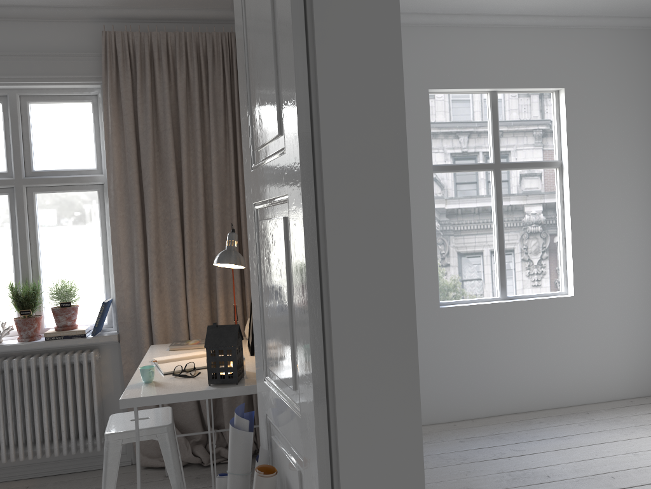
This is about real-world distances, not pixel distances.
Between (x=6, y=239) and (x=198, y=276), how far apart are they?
1208 millimetres

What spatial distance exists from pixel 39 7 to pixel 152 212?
4.46 feet

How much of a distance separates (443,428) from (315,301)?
276cm

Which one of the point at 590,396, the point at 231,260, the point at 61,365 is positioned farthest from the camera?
the point at 590,396

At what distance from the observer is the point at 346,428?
1.43 metres

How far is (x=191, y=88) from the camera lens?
348 centimetres

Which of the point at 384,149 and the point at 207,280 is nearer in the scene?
the point at 384,149

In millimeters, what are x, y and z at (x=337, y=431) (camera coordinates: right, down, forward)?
(30, 478, 1428)

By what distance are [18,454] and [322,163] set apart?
2993mm

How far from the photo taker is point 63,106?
3528 millimetres

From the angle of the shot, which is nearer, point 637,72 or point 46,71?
point 46,71

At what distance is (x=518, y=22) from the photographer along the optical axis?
3933 millimetres

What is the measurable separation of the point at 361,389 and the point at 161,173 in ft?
7.95

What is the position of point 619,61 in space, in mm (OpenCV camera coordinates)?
(2159, -1328, 4141)

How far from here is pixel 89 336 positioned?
11.2ft

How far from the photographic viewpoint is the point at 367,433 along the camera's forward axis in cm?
144

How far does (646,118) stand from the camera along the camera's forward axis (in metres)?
4.19

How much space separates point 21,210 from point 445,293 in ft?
17.5

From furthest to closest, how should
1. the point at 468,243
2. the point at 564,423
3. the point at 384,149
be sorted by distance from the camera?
the point at 468,243, the point at 564,423, the point at 384,149

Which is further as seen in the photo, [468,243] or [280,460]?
[468,243]

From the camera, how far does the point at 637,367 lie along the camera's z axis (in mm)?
4208

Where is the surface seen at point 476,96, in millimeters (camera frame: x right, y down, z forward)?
(2006, -1937, 7490)

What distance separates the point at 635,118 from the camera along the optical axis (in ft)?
13.7
